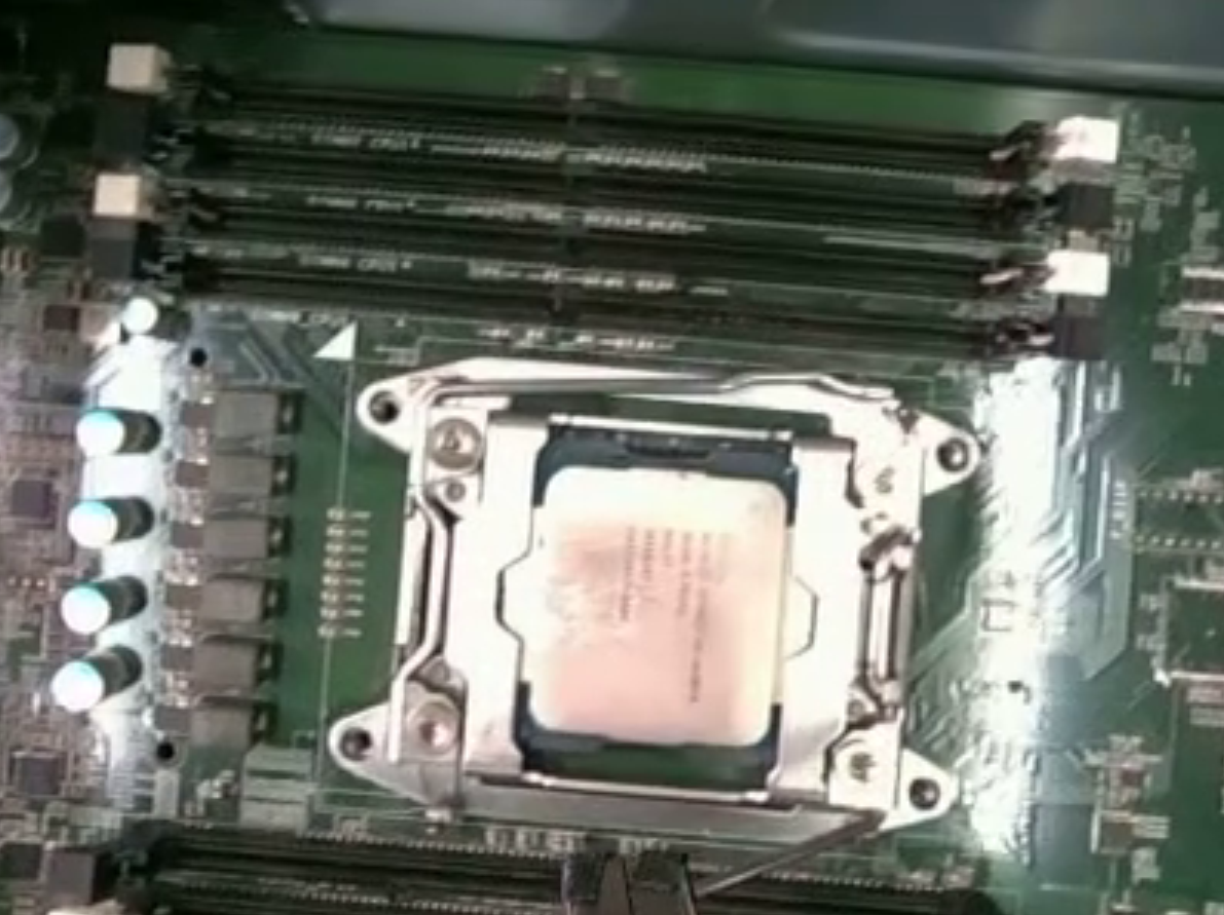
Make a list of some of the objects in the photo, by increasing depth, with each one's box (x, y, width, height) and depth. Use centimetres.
1. metal CPU socket bracket: [327, 357, 653, 484], 19.8 cm
2. cylindrical capacitor: [65, 496, 89, 55], 19.9 cm
3. cylindrical capacitor: [59, 576, 89, 59], 19.9 cm
4. cylindrical capacitor: [49, 647, 93, 68], 19.9 cm
5. cylindrical capacitor: [74, 407, 86, 49], 20.0 cm
6. cylindrical capacitor: [117, 296, 74, 43], 20.0 cm
7. black RAM slot: [185, 132, 860, 105], 20.4 cm
8. black RAM slot: [166, 250, 888, 107], 20.4 cm
9. black RAM slot: [179, 197, 860, 102], 20.5 cm

